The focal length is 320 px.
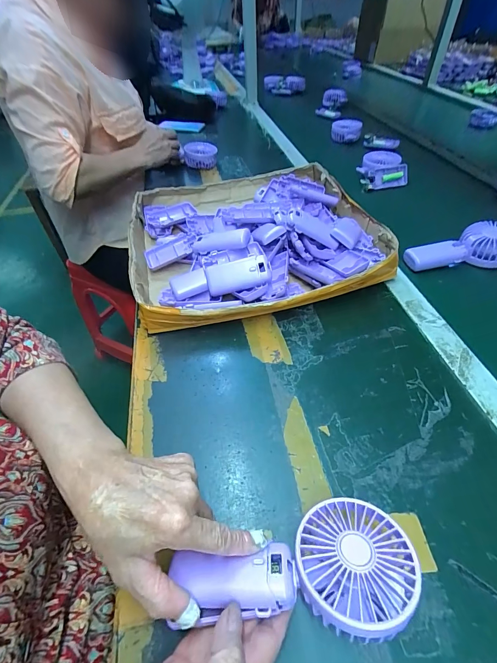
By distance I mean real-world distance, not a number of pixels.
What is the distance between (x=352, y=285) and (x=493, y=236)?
0.288 meters

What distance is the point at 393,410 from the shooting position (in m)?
0.369

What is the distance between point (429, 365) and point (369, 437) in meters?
0.138

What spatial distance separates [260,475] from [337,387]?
0.465 feet

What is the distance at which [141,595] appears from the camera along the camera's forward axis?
20.5 centimetres

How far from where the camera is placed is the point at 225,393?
0.392 metres

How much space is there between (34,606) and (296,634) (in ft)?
0.624

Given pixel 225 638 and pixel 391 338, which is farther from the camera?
pixel 391 338

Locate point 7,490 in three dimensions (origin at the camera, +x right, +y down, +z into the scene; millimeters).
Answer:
(-157, 104, 207)

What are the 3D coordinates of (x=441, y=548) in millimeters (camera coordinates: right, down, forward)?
(170, 190, 278)

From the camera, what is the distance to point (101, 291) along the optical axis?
108.9cm

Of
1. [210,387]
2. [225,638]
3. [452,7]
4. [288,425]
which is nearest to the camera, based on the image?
[225,638]

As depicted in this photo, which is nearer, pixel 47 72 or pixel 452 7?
pixel 47 72

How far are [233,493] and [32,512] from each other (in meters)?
0.167

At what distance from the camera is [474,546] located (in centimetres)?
27.8

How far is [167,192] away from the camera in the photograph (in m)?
0.685

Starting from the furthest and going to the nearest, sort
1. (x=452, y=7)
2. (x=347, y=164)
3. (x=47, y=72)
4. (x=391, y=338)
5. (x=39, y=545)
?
(x=452, y=7)
(x=347, y=164)
(x=47, y=72)
(x=391, y=338)
(x=39, y=545)

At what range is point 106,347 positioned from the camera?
1.324m

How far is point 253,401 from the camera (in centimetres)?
38.1

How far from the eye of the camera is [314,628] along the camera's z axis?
0.244 meters

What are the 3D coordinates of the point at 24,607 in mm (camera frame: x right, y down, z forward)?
(-146, 180, 206)

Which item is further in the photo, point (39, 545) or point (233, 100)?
point (233, 100)

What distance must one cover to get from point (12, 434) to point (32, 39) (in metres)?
0.741
